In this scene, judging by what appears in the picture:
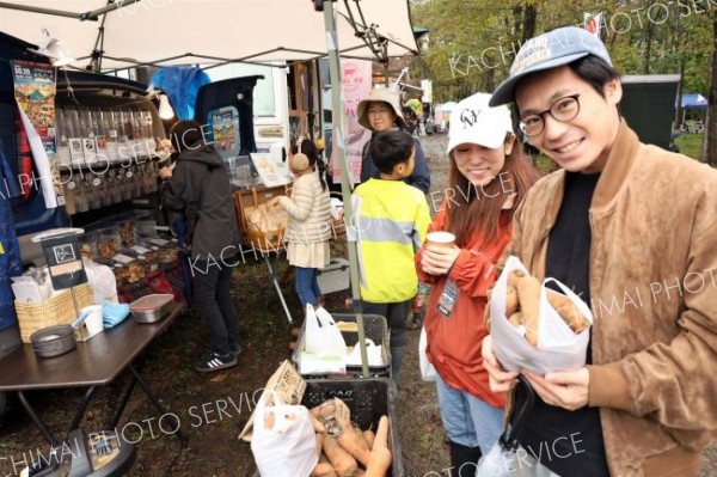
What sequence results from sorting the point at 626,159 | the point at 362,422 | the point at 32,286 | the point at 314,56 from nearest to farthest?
1. the point at 626,159
2. the point at 362,422
3. the point at 32,286
4. the point at 314,56

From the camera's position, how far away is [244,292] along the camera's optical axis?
6.07 meters

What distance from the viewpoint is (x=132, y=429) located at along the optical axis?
346 cm

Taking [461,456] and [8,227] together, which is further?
[8,227]

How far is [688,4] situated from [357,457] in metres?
14.3

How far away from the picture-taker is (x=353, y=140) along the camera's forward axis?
26.1 ft

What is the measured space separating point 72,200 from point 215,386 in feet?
6.66

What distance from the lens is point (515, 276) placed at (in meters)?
1.20

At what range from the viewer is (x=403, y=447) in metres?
3.22

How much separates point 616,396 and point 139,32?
5.10 metres

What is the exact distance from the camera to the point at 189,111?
7398 millimetres

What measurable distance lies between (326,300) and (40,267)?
3.25 metres

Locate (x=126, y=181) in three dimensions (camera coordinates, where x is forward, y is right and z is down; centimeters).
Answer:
(459, -236, -58)

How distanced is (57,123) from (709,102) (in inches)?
577

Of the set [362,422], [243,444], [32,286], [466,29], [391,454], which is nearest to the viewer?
[391,454]

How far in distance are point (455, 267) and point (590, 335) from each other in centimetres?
71

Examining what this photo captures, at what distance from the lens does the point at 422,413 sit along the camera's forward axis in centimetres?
361

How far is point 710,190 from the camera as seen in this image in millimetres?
1005

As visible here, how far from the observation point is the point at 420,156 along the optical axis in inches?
163

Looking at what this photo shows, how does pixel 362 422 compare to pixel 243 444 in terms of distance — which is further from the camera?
pixel 243 444

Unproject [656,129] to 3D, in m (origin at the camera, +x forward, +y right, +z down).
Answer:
(8.19, 5.40, -1.97)

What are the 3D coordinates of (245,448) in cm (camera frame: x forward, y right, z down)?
(326, -81, 152)

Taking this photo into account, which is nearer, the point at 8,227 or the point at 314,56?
the point at 8,227
